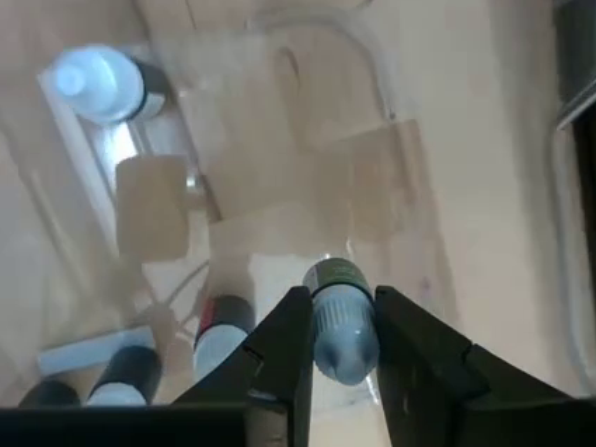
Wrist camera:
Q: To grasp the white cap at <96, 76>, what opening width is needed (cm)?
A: Roughly 2.0 cm.
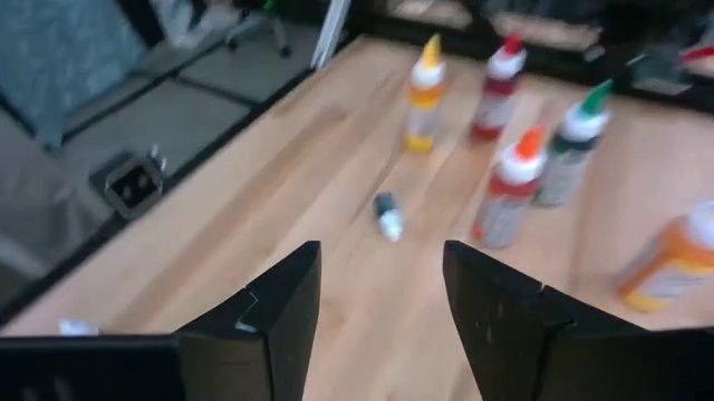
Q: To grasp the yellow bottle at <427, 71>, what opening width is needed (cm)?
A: Roughly 3.2 cm.
